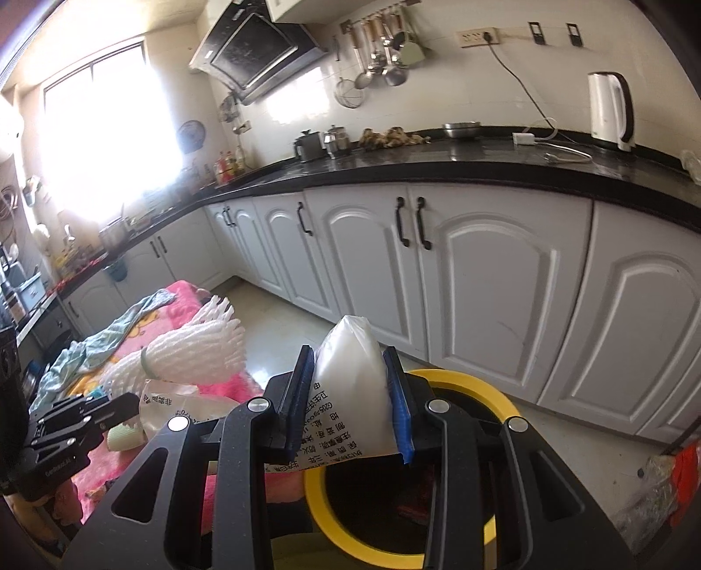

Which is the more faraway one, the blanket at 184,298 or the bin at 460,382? The blanket
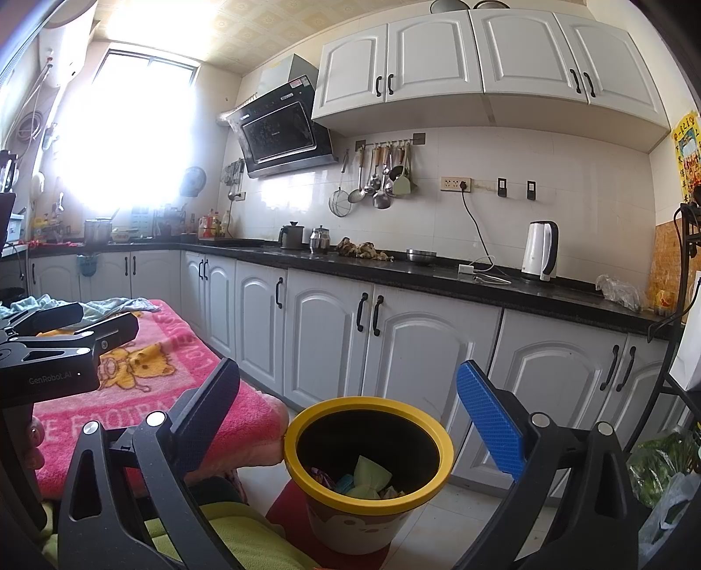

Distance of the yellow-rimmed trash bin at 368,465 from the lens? 466 millimetres
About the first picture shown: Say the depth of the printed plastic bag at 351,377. 98 millimetres
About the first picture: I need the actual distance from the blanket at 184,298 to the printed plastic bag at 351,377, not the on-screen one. 728 millimetres
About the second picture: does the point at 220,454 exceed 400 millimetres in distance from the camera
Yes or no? No
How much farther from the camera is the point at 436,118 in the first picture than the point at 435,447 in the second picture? 493 millimetres
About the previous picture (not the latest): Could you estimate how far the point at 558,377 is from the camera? 499 millimetres
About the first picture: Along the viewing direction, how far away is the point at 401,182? 560 millimetres
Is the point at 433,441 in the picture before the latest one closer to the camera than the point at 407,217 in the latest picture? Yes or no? Yes
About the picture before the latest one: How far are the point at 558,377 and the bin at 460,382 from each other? 427 millimetres
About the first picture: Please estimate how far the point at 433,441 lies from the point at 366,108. 1336 millimetres
